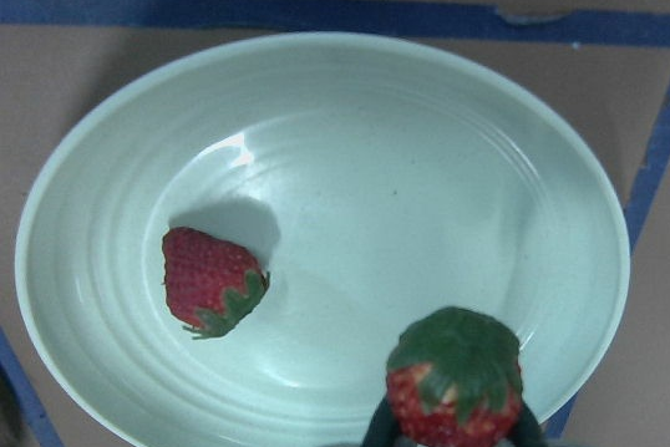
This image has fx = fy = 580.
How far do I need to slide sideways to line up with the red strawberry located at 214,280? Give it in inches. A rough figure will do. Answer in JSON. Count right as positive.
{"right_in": -3}

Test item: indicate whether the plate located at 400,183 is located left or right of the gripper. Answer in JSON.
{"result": "left"}

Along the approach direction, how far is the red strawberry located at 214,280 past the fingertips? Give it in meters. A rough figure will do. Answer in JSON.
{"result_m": 0.02}

